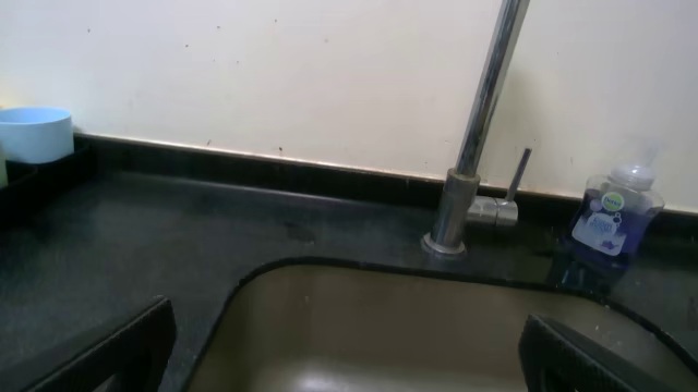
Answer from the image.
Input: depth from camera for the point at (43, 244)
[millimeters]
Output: I'd say 347 millimeters.
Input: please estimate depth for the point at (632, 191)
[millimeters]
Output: About 403 millimeters.
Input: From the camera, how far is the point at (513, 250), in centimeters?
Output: 43 centimeters or so.
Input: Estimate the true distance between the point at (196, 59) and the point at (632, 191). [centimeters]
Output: About 54 centimeters, straight-line.
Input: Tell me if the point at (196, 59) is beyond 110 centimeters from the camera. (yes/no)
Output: No.
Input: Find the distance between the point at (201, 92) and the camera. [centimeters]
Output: The depth is 46 centimeters.
